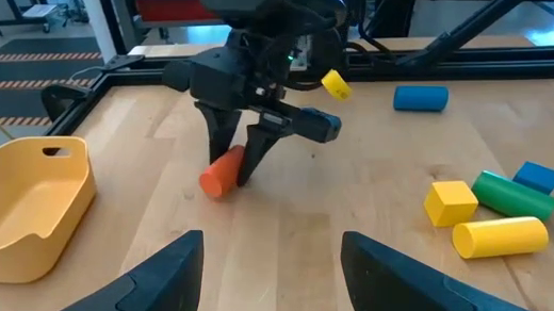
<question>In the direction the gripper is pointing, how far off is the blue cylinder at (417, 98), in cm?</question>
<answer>Around 36.7 cm</answer>
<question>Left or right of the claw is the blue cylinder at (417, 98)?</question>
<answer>Right</answer>
